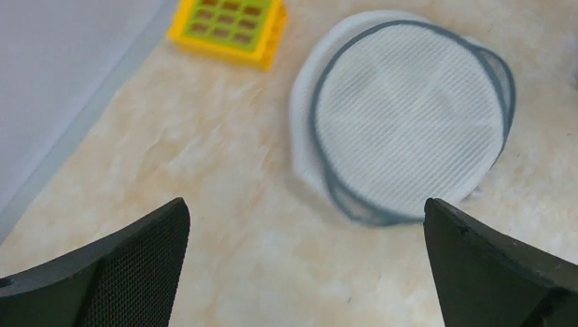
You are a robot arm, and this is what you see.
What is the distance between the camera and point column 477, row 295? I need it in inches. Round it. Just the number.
4
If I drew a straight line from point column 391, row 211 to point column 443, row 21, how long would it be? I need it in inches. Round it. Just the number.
8
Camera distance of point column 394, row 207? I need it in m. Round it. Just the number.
0.32
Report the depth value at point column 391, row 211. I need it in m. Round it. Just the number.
0.32
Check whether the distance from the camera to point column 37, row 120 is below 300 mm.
nope
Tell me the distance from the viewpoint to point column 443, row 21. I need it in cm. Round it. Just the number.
38
